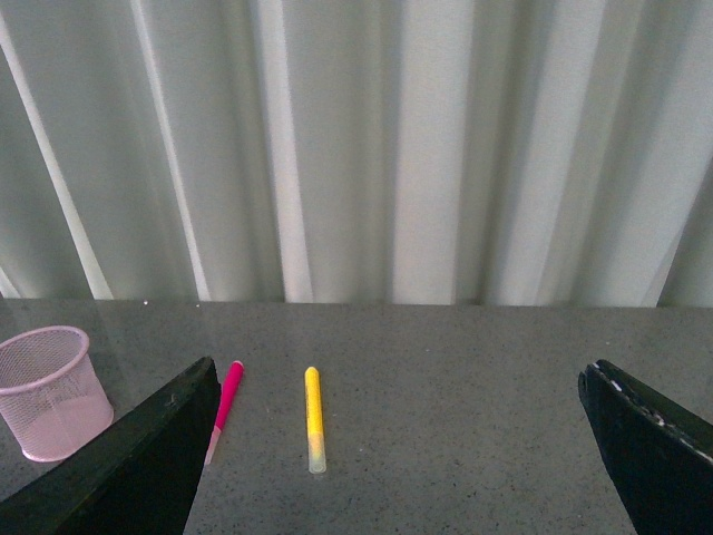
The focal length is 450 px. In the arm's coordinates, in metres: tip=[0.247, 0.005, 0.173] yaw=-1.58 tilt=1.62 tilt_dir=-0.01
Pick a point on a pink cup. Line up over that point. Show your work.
Pink cup: pixel (45, 390)
Spot straight below the gripper: below the image
Offset right in the image ≈ -0.281 m
Offset up in the image ≈ 0.208 m
Image right, in the arm's axes = (cos(yaw), sin(yaw)) = (cos(-1.58), sin(-1.58)) = (-0.009, -1.000)
Image up, in the arm's axes = (-sin(yaw), cos(yaw)) = (1.000, -0.009)
Move = offset right × image right + offset up × image up = -0.281 × (-0.009, -1.000) + 0.208 × (1.000, -0.009) = (0.211, 0.279) m
New position = tip + move = (0.247, 0.005) + (0.211, 0.279) = (0.458, 0.284) m
Length of the move = √(0.211² + 0.279²) = 0.350 m
Already lined up (within 0.02 m)? 0.350 ≥ 0.02, so no
